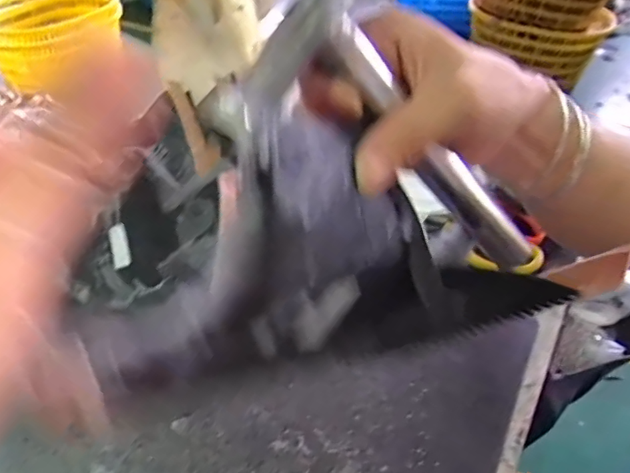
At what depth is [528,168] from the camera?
28.1cm

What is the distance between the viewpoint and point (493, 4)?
256.8cm

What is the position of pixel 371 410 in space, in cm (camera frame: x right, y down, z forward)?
(4.6, 14.1, 42.1)

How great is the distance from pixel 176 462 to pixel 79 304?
0.510 ft

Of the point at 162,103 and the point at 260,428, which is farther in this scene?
the point at 162,103

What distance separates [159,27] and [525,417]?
1.834 feet

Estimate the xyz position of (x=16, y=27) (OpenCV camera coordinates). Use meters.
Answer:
(-1.252, -0.876, 2.157)

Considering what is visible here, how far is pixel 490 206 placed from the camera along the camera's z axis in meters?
0.267

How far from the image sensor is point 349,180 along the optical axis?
0.199 meters

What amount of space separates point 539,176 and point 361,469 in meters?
0.246

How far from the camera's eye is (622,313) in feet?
2.048

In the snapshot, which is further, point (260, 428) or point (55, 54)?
point (55, 54)

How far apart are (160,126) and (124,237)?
0.433 feet

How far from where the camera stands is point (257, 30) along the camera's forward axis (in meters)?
0.572

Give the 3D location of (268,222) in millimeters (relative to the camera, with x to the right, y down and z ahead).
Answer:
(-15, -5, 170)

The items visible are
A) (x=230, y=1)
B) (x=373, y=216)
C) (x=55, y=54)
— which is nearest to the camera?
(x=373, y=216)

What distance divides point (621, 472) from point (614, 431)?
98mm

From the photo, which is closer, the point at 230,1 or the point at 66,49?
the point at 230,1

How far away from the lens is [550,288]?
9.13 inches

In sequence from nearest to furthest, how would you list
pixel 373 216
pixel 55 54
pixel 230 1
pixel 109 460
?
pixel 373 216 < pixel 109 460 < pixel 230 1 < pixel 55 54

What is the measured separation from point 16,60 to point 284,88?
247.8 cm

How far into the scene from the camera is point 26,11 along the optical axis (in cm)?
219.8

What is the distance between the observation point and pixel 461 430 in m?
0.417
